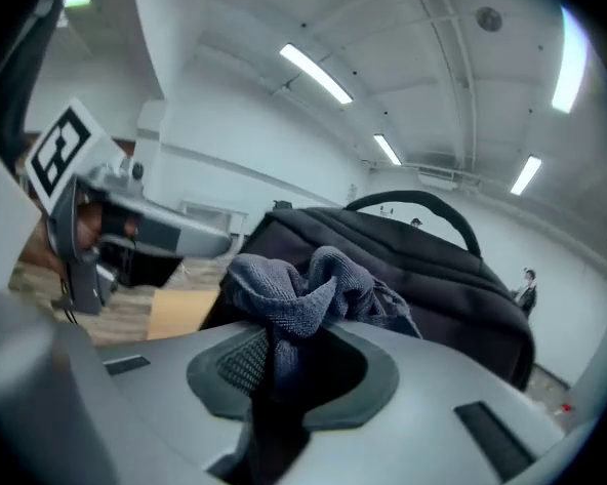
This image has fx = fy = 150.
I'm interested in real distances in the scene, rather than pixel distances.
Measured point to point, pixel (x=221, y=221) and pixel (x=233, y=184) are 0.84m apart.
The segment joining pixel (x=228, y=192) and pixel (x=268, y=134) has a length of 1.44m.
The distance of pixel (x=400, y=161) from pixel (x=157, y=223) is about 4.20m.
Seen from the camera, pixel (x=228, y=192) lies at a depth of 2.84m.
